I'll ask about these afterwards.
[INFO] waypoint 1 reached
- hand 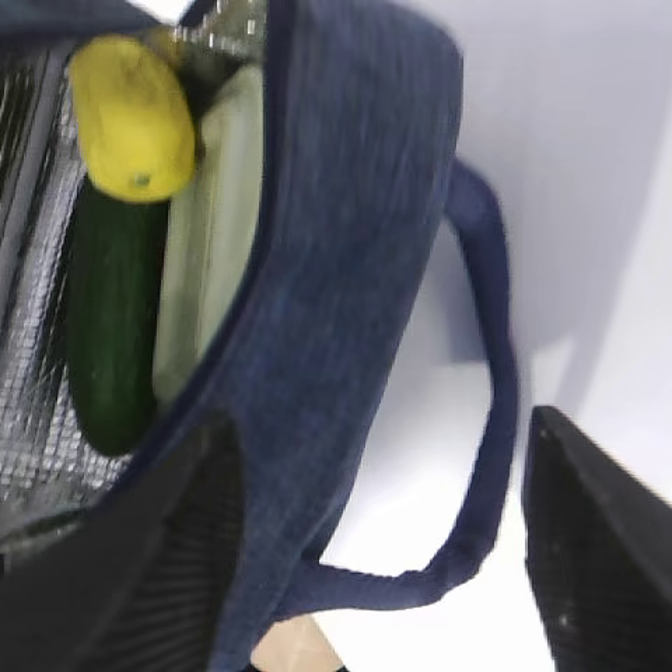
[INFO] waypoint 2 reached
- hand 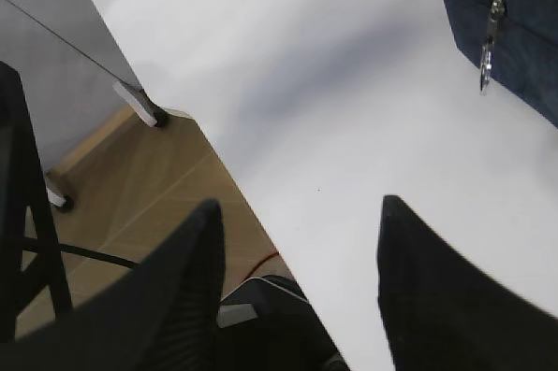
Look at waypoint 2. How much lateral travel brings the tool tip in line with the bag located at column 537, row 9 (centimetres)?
right: 10.1 cm
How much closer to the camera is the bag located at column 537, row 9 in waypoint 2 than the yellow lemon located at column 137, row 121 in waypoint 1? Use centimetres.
6.4 cm
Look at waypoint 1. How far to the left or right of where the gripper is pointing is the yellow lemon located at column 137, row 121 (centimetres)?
left: 8.5 cm
